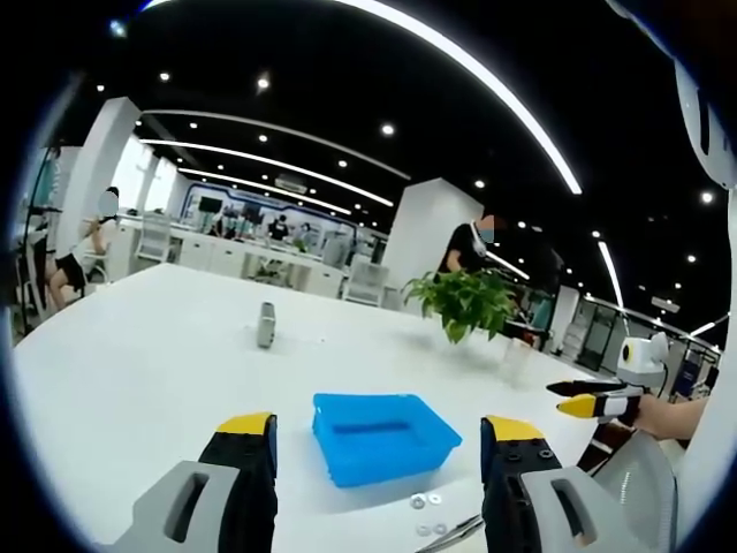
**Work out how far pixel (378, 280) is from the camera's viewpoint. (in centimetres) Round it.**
320 centimetres

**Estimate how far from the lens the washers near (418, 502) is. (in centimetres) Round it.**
20 centimetres

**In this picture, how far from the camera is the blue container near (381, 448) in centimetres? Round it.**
28 centimetres

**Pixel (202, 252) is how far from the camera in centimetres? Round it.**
200 centimetres

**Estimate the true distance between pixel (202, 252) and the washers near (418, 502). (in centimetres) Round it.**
275 centimetres

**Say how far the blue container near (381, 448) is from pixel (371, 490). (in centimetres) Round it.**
8 centimetres

